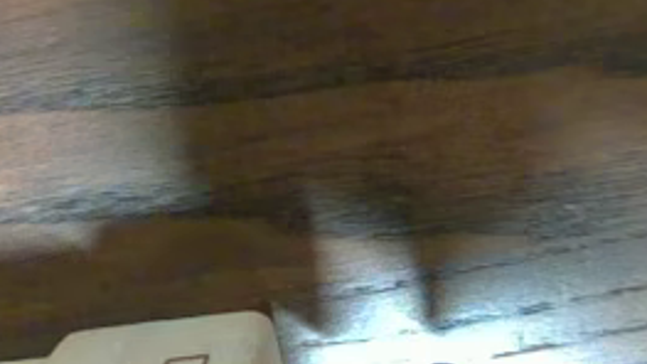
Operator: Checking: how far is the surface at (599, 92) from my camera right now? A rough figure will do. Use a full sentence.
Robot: Looking through the camera, the surface at (599, 92) is about 4 inches away.
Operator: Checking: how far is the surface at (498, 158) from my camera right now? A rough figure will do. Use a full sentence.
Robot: Looking through the camera, the surface at (498, 158) is about 4 inches away.
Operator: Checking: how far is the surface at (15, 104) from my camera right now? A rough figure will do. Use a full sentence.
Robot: Looking through the camera, the surface at (15, 104) is about 4 inches away.
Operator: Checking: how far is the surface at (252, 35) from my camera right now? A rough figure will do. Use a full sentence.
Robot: Looking through the camera, the surface at (252, 35) is about 4 inches away.
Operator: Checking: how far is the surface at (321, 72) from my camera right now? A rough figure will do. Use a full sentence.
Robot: Looking through the camera, the surface at (321, 72) is about 4 inches away.
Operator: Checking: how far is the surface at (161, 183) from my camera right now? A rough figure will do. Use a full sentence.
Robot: Looking through the camera, the surface at (161, 183) is about 4 inches away.
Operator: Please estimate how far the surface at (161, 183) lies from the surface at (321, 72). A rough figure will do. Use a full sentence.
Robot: The segment joining the surface at (161, 183) and the surface at (321, 72) has a length of 1 inch.
